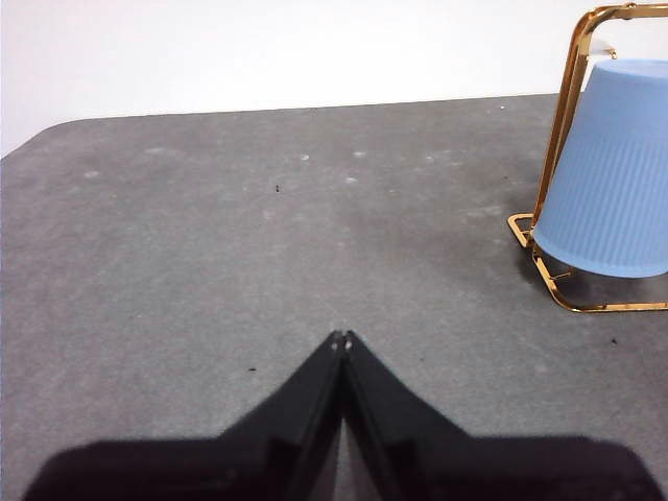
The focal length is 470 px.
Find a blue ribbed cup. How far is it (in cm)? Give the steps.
Position in the image: (601, 223)
Edge pixels: (600, 63), (600, 273)
Size in pixels = 273 − 63 = 210 px
Physical size ≈ 11.6 cm
Distance from the camera = focal length × physical size / size in pixels = 470 × 11.6 / 210 = 26.0 cm
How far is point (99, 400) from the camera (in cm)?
26.5
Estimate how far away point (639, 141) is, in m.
0.242
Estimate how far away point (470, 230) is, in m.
0.404
